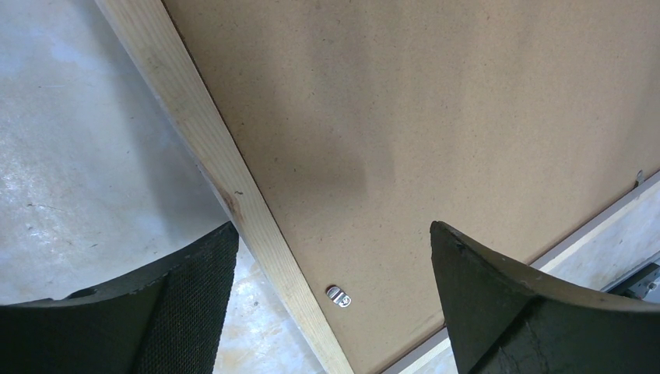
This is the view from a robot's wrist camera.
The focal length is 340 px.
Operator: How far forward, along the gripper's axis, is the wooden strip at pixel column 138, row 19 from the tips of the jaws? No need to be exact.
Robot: 22 millimetres
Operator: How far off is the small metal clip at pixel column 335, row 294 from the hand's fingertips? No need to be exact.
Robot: 69 millimetres
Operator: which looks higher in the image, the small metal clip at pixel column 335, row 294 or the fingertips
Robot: The fingertips
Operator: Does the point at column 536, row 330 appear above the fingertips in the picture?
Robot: No
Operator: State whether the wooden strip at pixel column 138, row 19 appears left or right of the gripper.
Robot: Left
